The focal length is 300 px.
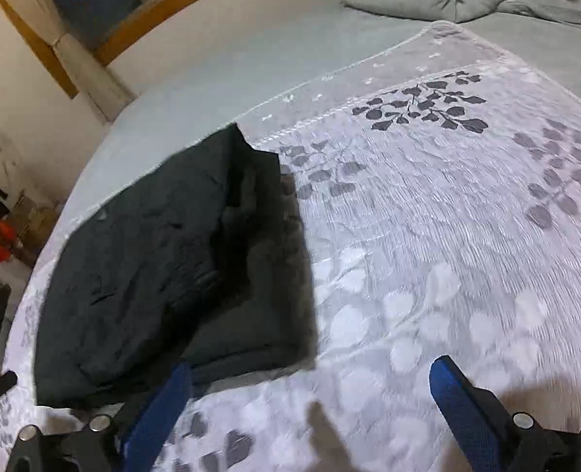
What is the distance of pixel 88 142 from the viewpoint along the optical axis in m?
1.75

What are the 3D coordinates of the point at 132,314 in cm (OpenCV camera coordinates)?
(-11.1, 5.1, 18.1)

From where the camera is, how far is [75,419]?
0.23 metres

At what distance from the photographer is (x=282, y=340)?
160 mm

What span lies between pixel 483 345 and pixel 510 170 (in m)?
0.15

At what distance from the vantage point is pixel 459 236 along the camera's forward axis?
0.18 meters

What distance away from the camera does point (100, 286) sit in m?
0.21

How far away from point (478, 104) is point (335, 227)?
0.748ft

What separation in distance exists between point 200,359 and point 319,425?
0.09m

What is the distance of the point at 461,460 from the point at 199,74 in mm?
1216

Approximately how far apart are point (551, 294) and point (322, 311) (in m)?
0.16

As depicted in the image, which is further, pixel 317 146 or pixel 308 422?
pixel 317 146

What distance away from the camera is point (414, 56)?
39.6cm

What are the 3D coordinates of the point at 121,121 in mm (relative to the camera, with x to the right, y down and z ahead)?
(-779, -548, 1145)

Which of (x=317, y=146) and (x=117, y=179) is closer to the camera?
(x=317, y=146)

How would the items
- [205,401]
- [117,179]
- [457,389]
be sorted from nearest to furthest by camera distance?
[457,389] → [205,401] → [117,179]

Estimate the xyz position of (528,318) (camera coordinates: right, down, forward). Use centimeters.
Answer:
(14.1, 4.4, 13.0)

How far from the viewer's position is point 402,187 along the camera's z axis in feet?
0.79

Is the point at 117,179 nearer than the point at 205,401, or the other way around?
the point at 205,401

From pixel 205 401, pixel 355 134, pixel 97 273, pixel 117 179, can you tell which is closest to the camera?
pixel 205 401

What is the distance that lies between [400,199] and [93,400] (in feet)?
1.09

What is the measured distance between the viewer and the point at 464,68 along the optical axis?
32.1 cm

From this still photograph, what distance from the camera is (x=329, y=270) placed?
0.22 meters
